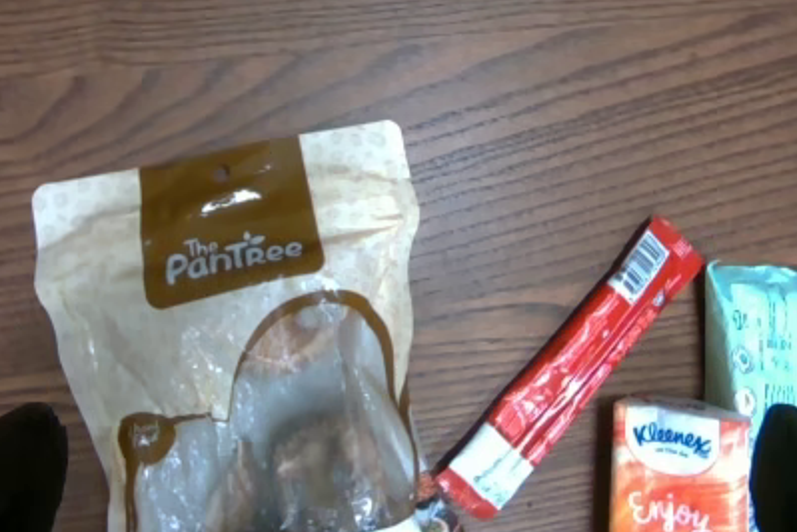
Measured horizontally, which side edge of the photo is a longer distance from the teal packet @ (782,343): left or right?
A. left
B. right
A
Which has less clearance from the photo's bottom edge, the teal packet @ (782,343) or the orange Kleenex tissue pack?
A. the orange Kleenex tissue pack
B. the teal packet
A
In the image, which direction should the brown snack pouch be nudged to increase its distance from the orange Kleenex tissue pack, left or right?
A. left
B. right
A
Say the teal packet @ (782,343) is blown leftward. Does it drift toward the middle or the edge of the image?
A. the middle
B. the edge
A
If you nudge a selection box from the orange Kleenex tissue pack to the brown snack pouch on this image using arrow keys, do you press right or left?
A. right
B. left
B
